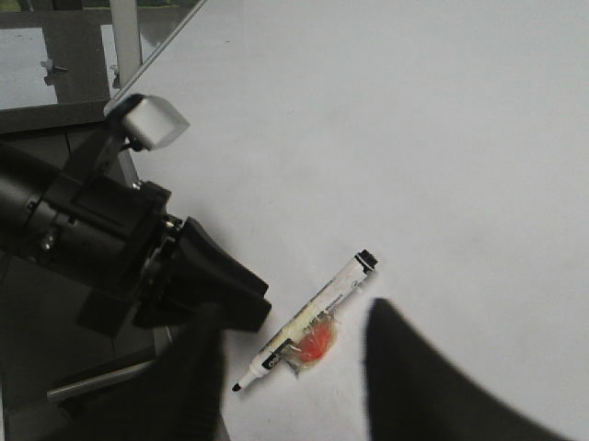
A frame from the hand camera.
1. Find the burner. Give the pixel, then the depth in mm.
not visible
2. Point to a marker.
(317, 312)
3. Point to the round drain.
not found
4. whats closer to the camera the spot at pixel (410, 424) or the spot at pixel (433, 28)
the spot at pixel (410, 424)
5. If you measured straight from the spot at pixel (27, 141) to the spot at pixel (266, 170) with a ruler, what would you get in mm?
about 548 millimetres
